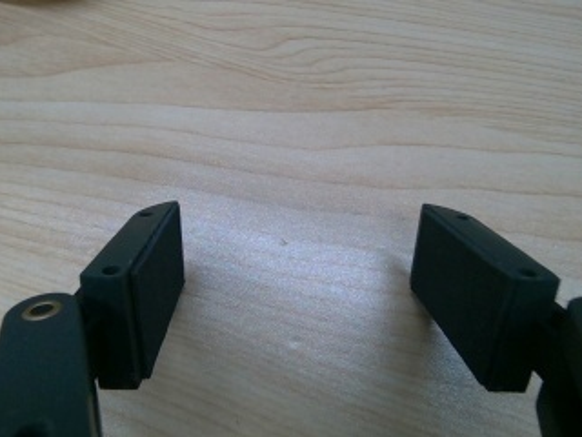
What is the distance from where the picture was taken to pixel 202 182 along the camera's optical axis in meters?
0.117

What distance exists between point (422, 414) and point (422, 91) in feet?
0.339

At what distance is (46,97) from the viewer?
0.131 metres

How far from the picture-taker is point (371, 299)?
0.103 meters

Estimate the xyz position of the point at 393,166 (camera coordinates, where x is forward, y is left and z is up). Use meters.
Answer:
(0.124, -0.032, 0.016)

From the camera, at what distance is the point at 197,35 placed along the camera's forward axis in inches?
5.93

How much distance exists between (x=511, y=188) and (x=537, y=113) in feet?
0.117

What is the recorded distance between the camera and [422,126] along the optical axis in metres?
0.133

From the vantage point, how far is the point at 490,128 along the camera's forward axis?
13.5cm

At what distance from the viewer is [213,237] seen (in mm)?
109

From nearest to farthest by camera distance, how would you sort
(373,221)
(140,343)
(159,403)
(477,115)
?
1. (140,343)
2. (159,403)
3. (373,221)
4. (477,115)

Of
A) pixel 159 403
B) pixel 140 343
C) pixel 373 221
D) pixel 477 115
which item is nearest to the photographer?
pixel 140 343

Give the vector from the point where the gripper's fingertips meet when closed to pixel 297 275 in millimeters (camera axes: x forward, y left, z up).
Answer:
(-8, 0, -9)

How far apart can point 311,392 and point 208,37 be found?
0.130 meters

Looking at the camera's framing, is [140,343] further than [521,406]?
No

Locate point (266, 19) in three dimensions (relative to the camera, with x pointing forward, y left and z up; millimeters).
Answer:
(157, 10, 80)

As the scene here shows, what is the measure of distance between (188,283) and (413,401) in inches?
2.40

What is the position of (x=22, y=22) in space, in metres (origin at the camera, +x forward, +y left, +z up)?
(0.150, 0.107, 0.078)

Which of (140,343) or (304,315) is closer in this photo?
(140,343)

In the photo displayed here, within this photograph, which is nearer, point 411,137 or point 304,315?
point 304,315

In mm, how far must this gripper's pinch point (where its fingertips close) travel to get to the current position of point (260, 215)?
13

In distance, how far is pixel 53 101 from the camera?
0.428ft

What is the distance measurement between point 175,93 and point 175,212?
0.064 metres

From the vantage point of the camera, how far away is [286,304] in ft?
0.330

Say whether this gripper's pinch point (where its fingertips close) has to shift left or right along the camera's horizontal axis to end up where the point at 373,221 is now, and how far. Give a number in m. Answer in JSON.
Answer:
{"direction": "right", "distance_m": 0.022}

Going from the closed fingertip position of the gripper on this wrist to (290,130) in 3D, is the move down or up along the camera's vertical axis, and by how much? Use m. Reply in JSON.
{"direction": "up", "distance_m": 0.035}
